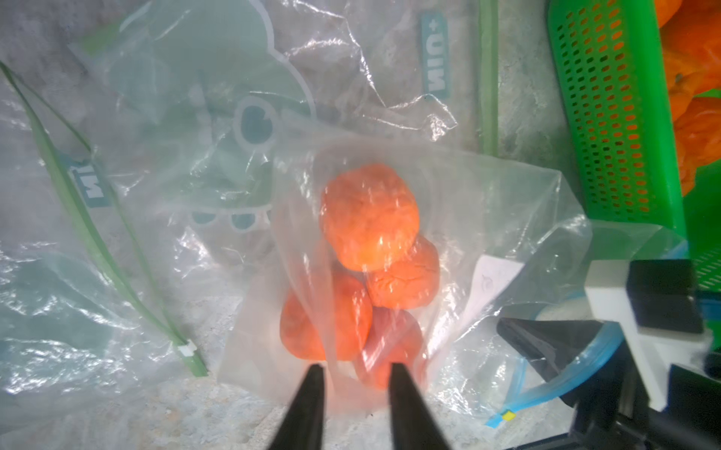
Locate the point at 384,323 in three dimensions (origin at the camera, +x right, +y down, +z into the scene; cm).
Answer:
(2.2, 7.3, 20.5)

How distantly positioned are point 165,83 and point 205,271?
15.6 cm

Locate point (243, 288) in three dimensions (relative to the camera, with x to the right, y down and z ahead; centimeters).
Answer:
(-11.0, 5.6, 24.7)

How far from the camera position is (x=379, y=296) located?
0.650 feet

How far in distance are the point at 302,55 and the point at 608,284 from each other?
278 millimetres

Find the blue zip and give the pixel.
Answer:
(546,392)

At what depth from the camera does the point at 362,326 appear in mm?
200

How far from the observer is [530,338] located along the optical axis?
23.8cm

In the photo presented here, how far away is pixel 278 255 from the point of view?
24.2 cm

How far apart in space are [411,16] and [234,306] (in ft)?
0.998

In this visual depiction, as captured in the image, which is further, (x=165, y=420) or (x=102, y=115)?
(x=165, y=420)

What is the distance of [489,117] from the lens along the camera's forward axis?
251 mm

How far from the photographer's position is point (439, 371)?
11.43 inches

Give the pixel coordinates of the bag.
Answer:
(487, 203)

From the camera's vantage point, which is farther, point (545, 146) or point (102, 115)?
point (545, 146)

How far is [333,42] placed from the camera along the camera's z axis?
0.729ft

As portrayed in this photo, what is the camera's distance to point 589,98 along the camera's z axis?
0.747 ft

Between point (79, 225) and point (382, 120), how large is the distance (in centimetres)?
28.0

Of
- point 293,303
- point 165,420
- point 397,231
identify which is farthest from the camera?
point 165,420
